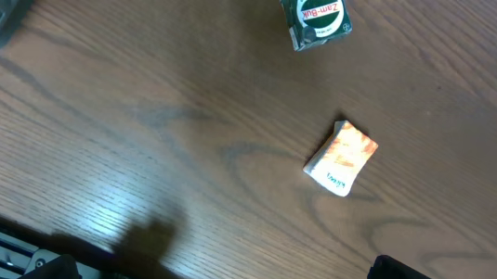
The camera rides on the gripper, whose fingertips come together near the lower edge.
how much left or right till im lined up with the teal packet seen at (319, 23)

10.6 centimeters right

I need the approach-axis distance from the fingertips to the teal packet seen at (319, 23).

around 28.8 centimeters

